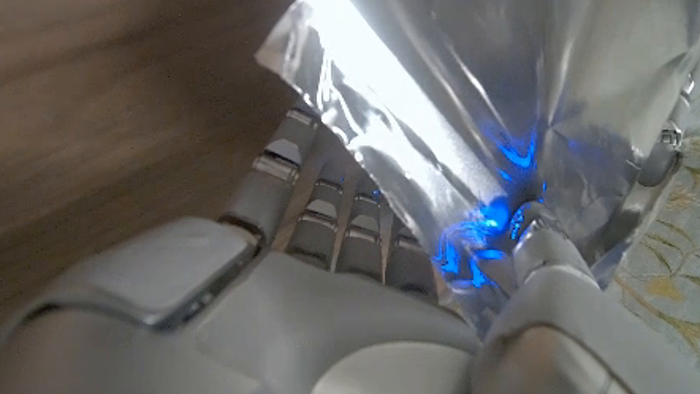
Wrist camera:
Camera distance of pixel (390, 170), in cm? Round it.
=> 10
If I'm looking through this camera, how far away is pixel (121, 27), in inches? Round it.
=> 5
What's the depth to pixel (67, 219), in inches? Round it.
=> 6
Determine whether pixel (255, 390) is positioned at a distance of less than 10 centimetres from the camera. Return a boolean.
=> True
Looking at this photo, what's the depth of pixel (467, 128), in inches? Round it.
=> 4
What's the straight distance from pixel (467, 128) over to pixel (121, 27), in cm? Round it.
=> 11
